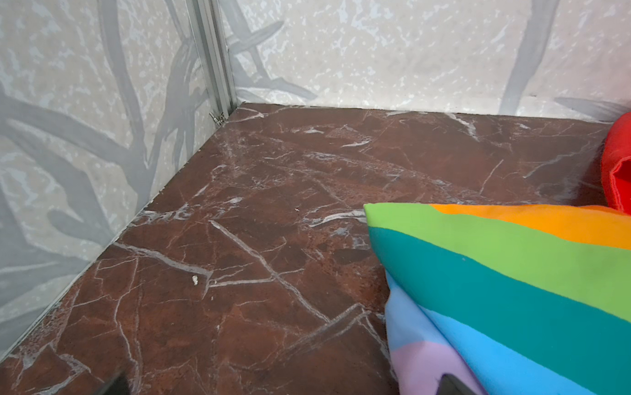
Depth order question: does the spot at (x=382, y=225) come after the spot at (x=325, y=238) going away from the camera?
No.
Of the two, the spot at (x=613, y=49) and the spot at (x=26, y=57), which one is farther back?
The spot at (x=613, y=49).
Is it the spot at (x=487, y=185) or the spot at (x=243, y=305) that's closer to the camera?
The spot at (x=243, y=305).
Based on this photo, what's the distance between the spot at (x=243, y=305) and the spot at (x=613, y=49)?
44 cm.
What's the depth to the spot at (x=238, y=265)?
24 cm.
